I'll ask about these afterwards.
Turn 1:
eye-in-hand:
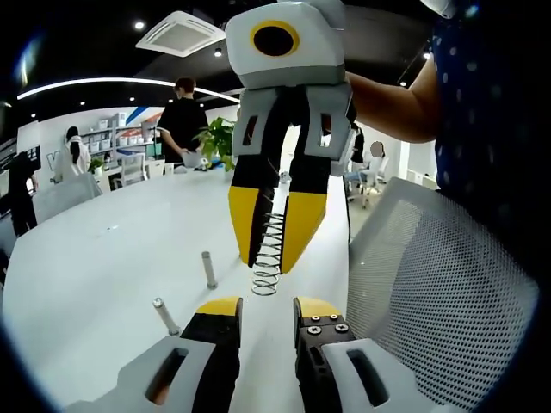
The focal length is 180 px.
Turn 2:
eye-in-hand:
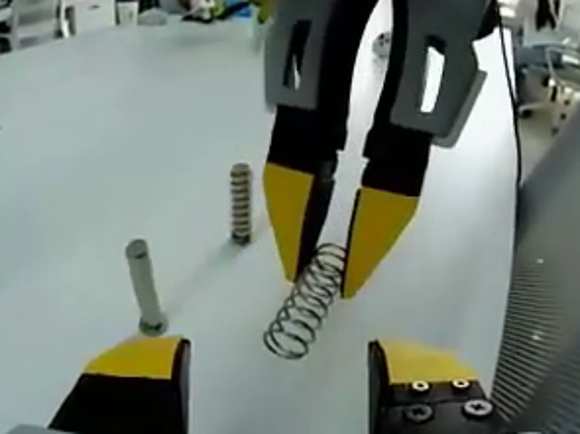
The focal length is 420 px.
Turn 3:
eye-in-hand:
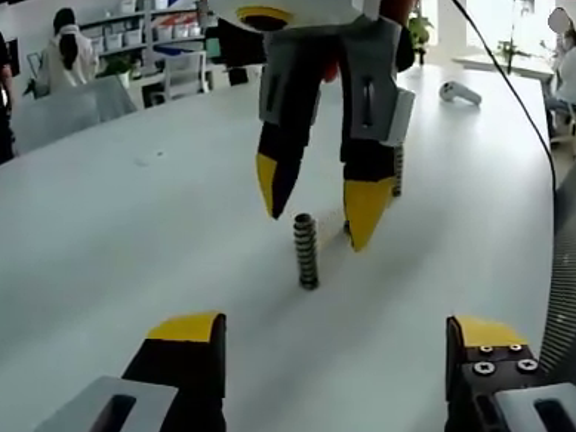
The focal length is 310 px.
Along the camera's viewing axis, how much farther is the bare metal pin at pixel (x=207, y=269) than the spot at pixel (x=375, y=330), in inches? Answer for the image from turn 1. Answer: The difference in camera distance, the bare metal pin at pixel (x=207, y=269) minus the spot at pixel (x=375, y=330), is 2.7 in.
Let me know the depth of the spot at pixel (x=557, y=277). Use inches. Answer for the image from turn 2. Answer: Along the camera's viewing axis, the spot at pixel (x=557, y=277) is 9.4 in out.
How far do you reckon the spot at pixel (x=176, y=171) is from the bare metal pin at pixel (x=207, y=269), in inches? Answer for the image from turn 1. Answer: As the crow flies, the spot at pixel (x=176, y=171) to the bare metal pin at pixel (x=207, y=269) is 46.0 in.
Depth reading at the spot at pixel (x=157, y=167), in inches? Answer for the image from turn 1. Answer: The spot at pixel (x=157, y=167) is at a depth of 100.8 in.
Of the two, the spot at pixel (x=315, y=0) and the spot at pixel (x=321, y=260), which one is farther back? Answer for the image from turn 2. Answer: Between the spot at pixel (x=315, y=0) and the spot at pixel (x=321, y=260), the one lying at greater depth is the spot at pixel (x=321, y=260).
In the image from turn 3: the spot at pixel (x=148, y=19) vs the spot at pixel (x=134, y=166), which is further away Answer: Between the spot at pixel (x=148, y=19) and the spot at pixel (x=134, y=166), the one lying at greater depth is the spot at pixel (x=148, y=19).
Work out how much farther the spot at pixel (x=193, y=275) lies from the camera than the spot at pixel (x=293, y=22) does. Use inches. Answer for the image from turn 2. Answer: How much farther the spot at pixel (x=193, y=275) is than the spot at pixel (x=293, y=22) from the camera: 4.7 in.
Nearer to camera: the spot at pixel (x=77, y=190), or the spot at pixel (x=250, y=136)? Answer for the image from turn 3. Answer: Comparing the spot at pixel (x=77, y=190) and the spot at pixel (x=250, y=136), the smaller distance from the camera belongs to the spot at pixel (x=77, y=190).
